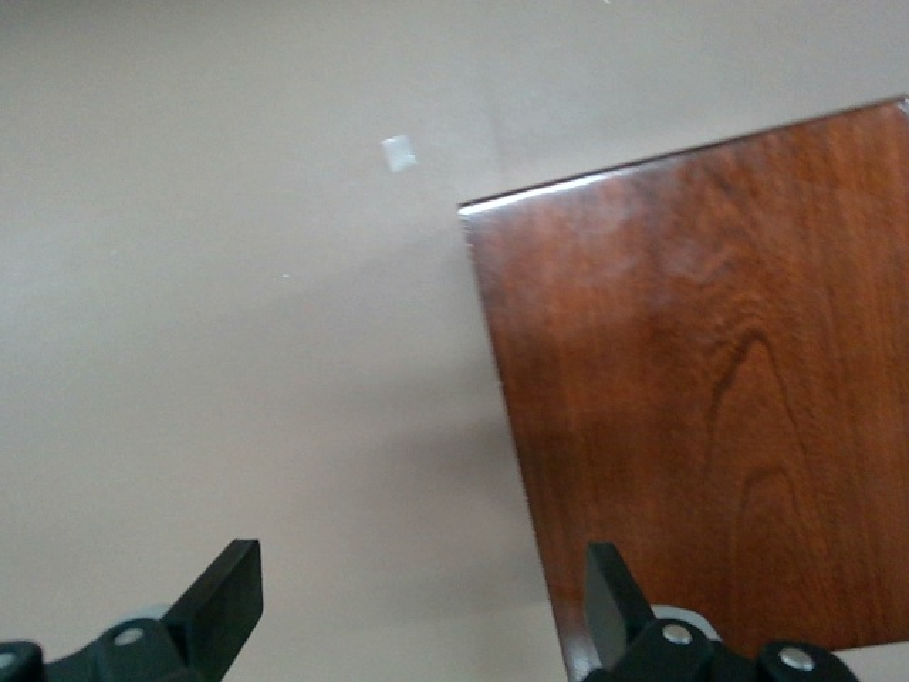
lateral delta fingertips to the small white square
left 1.8 in
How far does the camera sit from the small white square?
around 20.6 in
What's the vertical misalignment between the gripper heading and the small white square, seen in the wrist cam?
up 8.6 in
